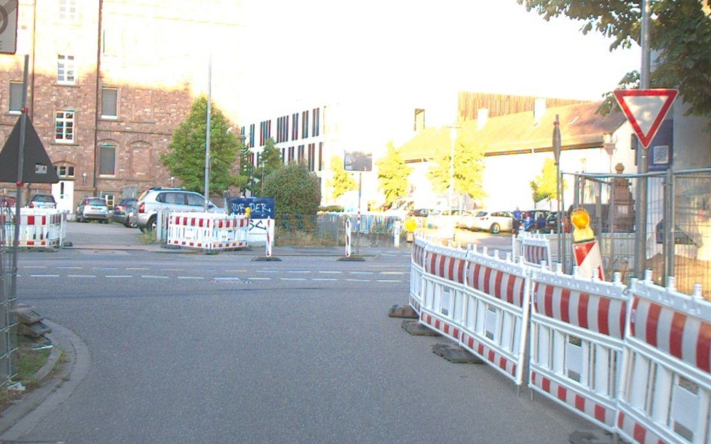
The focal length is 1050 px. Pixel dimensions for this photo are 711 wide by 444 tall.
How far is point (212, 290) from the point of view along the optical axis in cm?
1846

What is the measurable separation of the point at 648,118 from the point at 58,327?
8.07 meters

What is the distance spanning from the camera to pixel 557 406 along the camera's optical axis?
9037 millimetres

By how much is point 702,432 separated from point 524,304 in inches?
140

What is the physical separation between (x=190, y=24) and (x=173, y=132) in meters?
7.35

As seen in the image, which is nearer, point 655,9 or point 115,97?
point 655,9

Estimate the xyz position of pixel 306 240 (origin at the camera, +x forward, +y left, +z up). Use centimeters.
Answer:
(3770, 177, -63)

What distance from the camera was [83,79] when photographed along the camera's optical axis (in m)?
69.5

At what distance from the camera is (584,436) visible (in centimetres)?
740

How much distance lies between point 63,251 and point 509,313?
921 inches

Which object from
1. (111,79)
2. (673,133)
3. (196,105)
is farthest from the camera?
(111,79)

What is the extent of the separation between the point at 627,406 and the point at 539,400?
2.23 metres

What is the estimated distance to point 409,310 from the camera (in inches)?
599

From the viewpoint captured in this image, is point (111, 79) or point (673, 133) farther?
point (111, 79)

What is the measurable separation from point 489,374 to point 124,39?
64252mm

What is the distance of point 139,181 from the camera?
71.8 meters

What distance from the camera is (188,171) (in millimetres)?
65273

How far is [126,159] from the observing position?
7133cm

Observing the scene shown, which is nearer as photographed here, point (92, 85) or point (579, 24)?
point (579, 24)

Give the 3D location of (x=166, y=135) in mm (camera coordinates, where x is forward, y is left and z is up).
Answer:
(72122, 13176, 5714)

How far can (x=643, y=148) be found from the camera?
1613 centimetres

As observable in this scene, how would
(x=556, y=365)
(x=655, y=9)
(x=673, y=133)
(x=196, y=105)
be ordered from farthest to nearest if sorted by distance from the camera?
(x=196, y=105)
(x=673, y=133)
(x=655, y=9)
(x=556, y=365)

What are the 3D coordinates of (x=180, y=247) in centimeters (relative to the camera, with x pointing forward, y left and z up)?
(3335, 562, -78)
